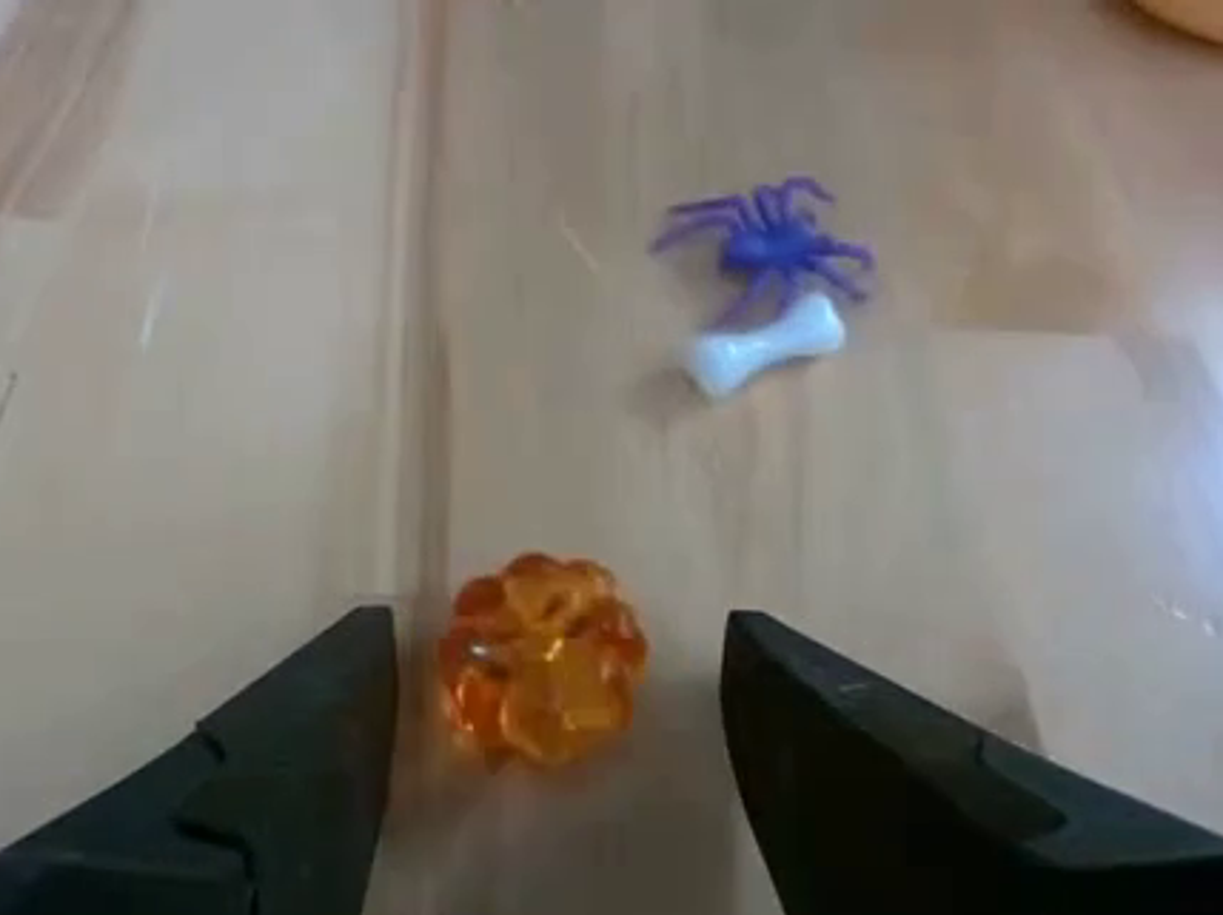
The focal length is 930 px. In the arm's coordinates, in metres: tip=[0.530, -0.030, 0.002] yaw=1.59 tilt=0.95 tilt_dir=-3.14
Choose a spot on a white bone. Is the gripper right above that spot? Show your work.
White bone: at (762, 352)
Spot straight below the gripper: (576, 663)
Error right in the image ≈ 0.029 m
Error up in the image ≈ 0.048 m
Image right, in the arm's axes = (cos(yaw), sin(yaw)) = (cos(1.59), sin(1.59)) = (-0.019, 1.000)
Image up, in the arm's axes = (-sin(yaw), cos(yaw)) = (-1.000, -0.019)
Move = error right · image right + error up · image up = 0.029 · (-0.019, 1.000) + 0.048 · (-1.000, -0.019) = (-0.049, 0.028) m
Goal = tip + move = (0.530, -0.030) + (-0.049, 0.028) = (0.481, -0.002) m
Distance to move = √((-0.049)² + 0.028²) = 0.056 m
Lined up (within 0.02 m)? 0.056 ≥ 0.02, so no
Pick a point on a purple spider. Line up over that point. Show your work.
Purple spider: at (768, 238)
Spot straight below the gripper: (576, 663)
Error right in the image ≈ 0.034 m
Error up in the image ≈ 0.072 m
Image right, in the arm's axes = (cos(yaw), sin(yaw)) = (cos(1.59), sin(1.59)) = (-0.019, 1.000)
Image up, in the arm's axes = (-sin(yaw), cos(yaw)) = (-1.000, -0.019)
Move = error right · image right + error up · image up = 0.034 · (-0.019, 1.000) + 0.072 · (-1.000, -0.019) = (-0.073, 0.033) m
Goal = tip + move = (0.530, -0.030) + (-0.073, 0.033) = (0.457, 0.003) m
Distance to move = √((-0.073)² + 0.033²) = 0.080 m
Lined up before moving (within 0.02 m)? 0.080 ≥ 0.02, so no
